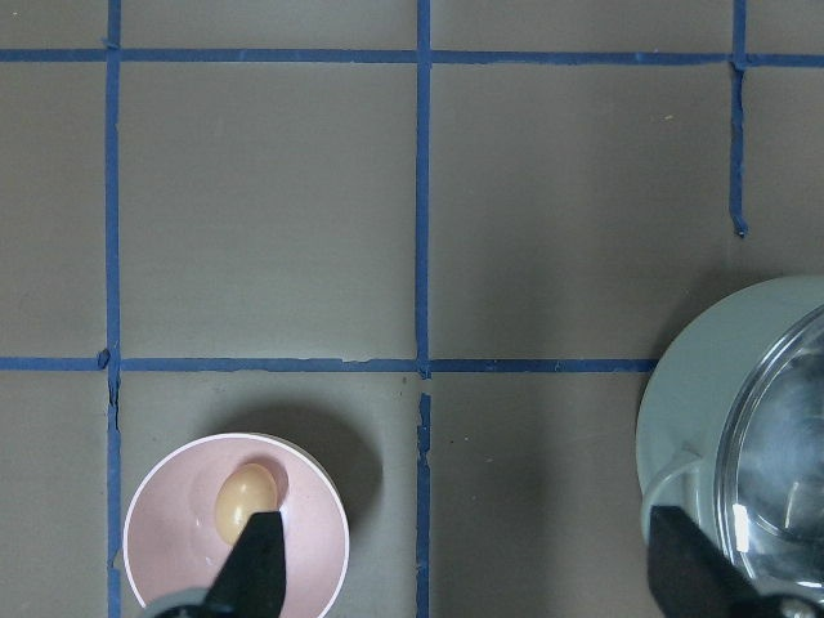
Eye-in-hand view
**Question:** how far till the fingertips are even with the egg
Tell me briefly.
**Answer:** Around 263 mm forward.

**Question:** Is the target, the egg, left or right of where the fingers are? Tell me briefly.
**Answer:** Easy: left.

